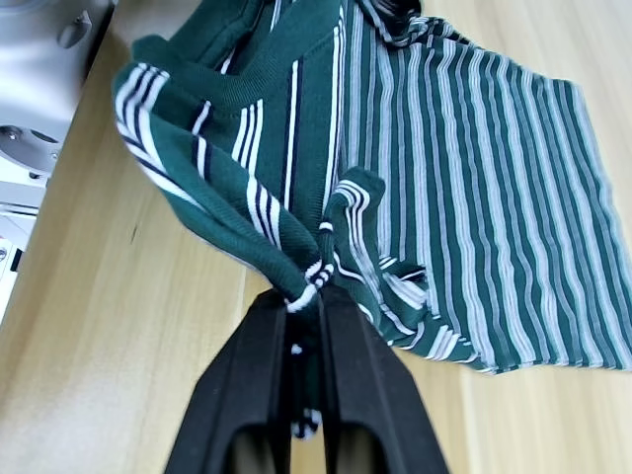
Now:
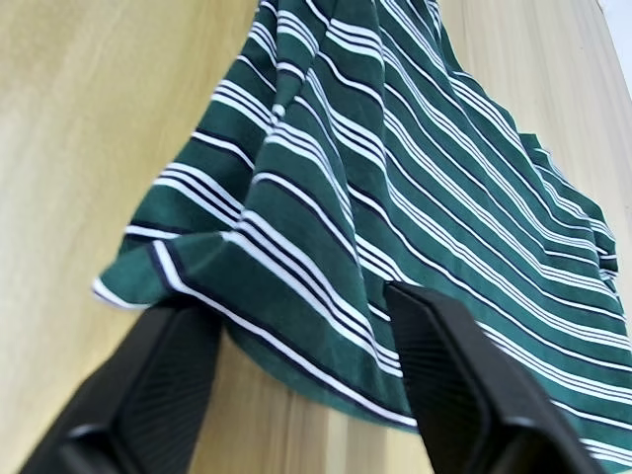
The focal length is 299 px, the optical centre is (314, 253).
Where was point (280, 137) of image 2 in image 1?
moved
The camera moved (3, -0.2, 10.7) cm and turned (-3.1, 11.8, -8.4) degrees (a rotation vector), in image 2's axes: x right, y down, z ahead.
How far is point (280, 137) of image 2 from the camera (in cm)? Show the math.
In image 1: it moved, so can't triangulate
Depth by eye ≈ 10.5 cm
